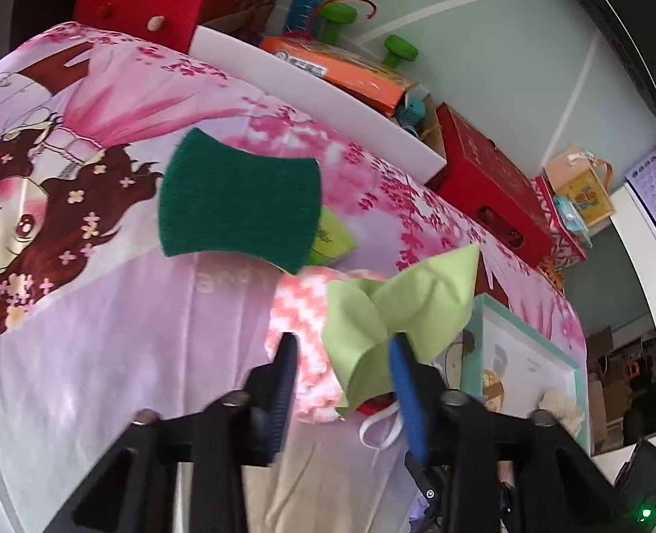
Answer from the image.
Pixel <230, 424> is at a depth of 0.068 m.
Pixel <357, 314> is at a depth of 0.135 m.
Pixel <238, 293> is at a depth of 0.204 m.
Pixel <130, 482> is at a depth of 0.044 m.
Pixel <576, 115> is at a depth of 0.516 m.
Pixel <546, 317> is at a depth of 0.424 m.
